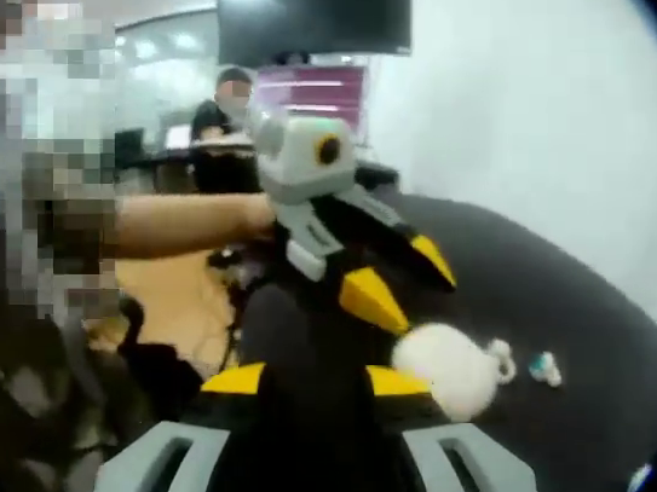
Checking the case near (449, 370) against the spot at pixel (136, 184), the farther from the camera turns out to be the spot at pixel (136, 184).
Measured from the camera, the spot at pixel (506, 230) is 0.481 metres away.
Relative to the camera, the spot at pixel (102, 166) sits at a depth of 1.466 metres.
